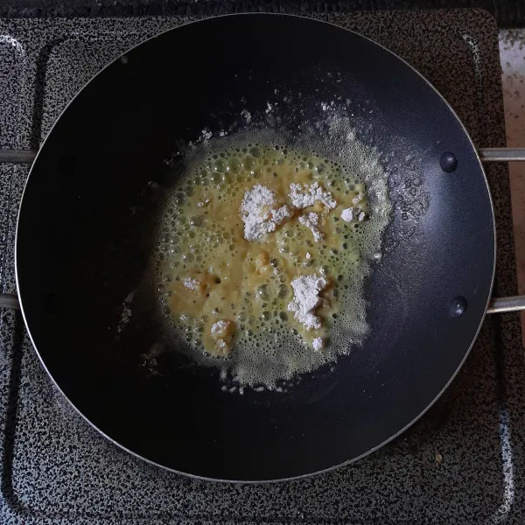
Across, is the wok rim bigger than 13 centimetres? yes
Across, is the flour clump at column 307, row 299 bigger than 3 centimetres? no
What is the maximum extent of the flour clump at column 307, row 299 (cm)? approx. 3.3 centimetres
